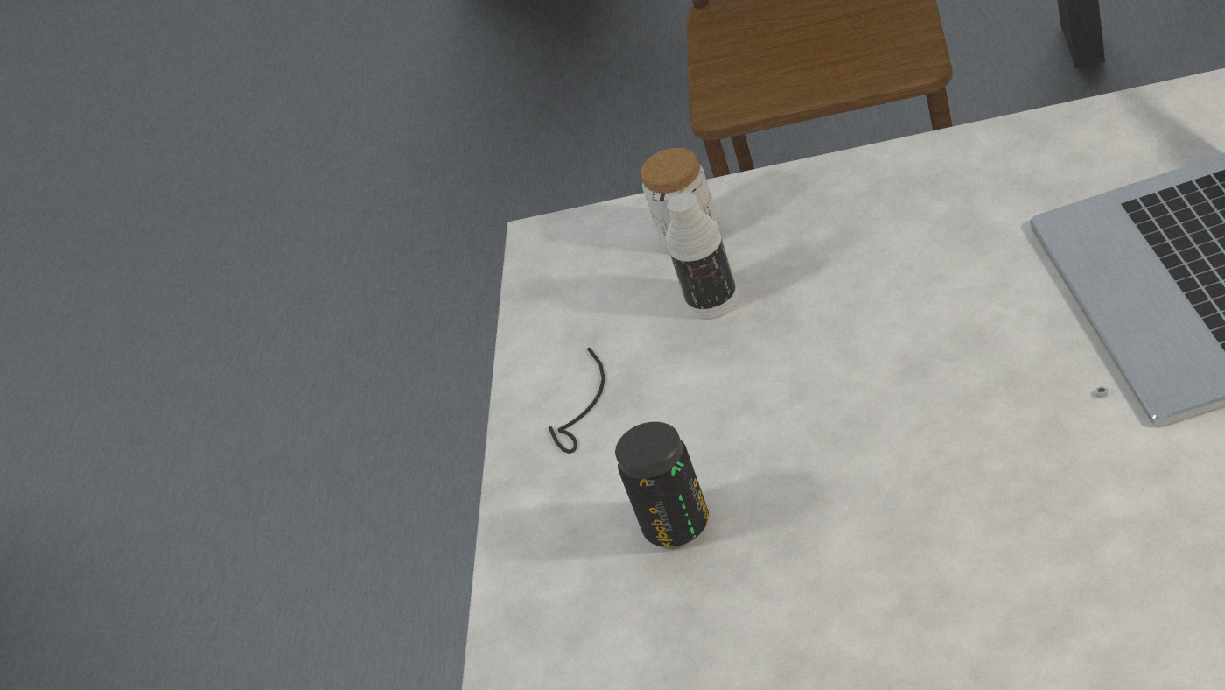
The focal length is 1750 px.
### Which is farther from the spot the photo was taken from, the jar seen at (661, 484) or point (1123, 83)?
point (1123, 83)

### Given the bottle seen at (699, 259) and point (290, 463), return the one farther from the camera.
point (290, 463)

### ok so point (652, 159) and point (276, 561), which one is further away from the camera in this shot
point (276, 561)

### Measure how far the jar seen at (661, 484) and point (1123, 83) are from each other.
2.24m

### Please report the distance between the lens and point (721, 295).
1.79m

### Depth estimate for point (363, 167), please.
3.99m

